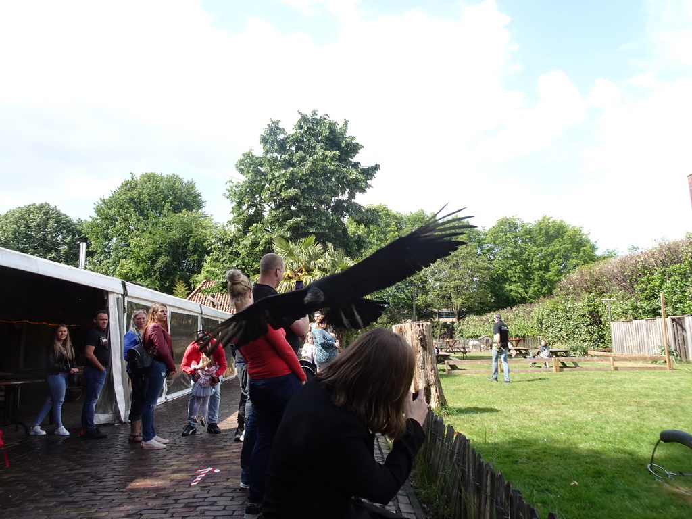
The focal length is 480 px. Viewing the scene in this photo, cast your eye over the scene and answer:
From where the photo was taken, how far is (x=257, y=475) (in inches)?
141

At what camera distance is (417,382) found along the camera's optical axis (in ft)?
27.9

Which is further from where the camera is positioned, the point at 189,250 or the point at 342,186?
the point at 189,250

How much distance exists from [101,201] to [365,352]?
46374mm

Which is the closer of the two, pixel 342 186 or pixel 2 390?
pixel 2 390

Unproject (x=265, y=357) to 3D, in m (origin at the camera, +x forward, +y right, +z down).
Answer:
(3.51, -0.59, 0.72)

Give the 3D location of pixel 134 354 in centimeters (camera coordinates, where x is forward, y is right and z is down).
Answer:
(659, -293, 131)

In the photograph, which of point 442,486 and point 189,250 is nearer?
point 442,486

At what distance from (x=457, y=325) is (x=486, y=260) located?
15747 mm

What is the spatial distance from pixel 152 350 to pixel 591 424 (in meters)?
6.47

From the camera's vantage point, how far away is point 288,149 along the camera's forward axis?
86.4ft

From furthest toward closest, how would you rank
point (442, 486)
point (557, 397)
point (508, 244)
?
point (508, 244), point (557, 397), point (442, 486)

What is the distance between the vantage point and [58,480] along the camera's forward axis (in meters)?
5.07

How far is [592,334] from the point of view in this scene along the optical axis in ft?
80.0

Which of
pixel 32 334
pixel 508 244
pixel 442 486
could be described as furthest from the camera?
pixel 508 244

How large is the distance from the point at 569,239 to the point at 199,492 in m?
61.8

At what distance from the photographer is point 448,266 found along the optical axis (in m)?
53.6

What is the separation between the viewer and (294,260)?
664 inches

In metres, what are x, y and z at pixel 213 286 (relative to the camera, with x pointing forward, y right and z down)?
(25.94, -7.18, 1.45)

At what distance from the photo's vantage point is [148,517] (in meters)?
3.95

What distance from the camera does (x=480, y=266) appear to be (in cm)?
5278

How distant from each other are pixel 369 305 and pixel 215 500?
8.52 ft

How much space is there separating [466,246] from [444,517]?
51.6m
